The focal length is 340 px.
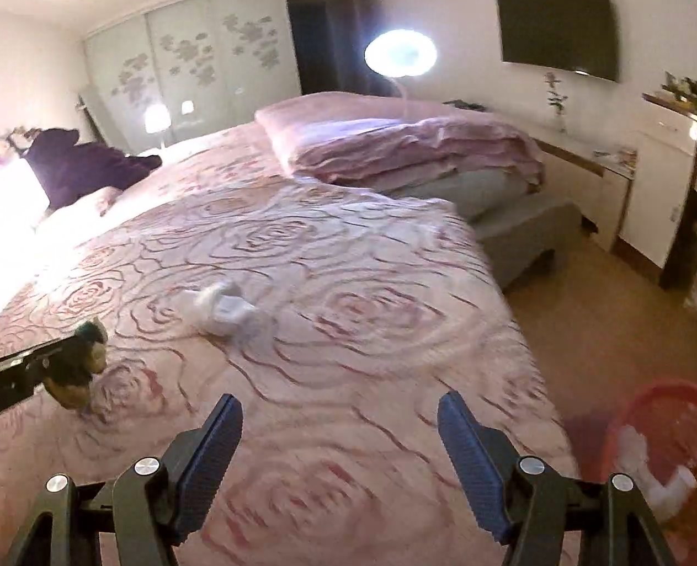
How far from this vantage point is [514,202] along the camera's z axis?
1.049m

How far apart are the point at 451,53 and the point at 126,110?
3.256 meters

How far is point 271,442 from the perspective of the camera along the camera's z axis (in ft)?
0.509

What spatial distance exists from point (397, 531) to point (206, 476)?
8.9 cm

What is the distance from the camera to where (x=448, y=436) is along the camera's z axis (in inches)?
3.86

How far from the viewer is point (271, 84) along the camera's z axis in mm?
3237

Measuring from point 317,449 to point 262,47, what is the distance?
3.977 meters

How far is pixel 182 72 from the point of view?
110.59 inches

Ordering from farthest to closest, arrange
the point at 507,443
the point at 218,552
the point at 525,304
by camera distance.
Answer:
the point at 525,304
the point at 218,552
the point at 507,443

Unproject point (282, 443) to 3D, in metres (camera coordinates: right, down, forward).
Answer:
(-0.033, 0.080, 0.154)

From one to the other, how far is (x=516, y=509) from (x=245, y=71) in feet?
13.080

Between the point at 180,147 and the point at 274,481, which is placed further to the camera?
the point at 180,147

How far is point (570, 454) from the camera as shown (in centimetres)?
12.8

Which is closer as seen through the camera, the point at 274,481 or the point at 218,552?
the point at 218,552

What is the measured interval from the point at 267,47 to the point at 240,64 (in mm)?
348

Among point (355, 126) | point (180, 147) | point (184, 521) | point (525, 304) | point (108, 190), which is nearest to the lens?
point (184, 521)

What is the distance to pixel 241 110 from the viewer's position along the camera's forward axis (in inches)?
129.35

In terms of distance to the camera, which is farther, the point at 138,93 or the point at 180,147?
the point at 138,93

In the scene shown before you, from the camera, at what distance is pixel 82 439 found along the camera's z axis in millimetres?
151

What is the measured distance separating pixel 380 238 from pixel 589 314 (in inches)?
42.91

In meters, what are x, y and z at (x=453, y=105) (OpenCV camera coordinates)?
(0.830, -1.423, 2.341)

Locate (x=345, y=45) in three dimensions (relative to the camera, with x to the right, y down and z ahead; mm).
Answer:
(-13, -2769, 3242)

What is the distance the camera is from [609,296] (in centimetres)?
105.4
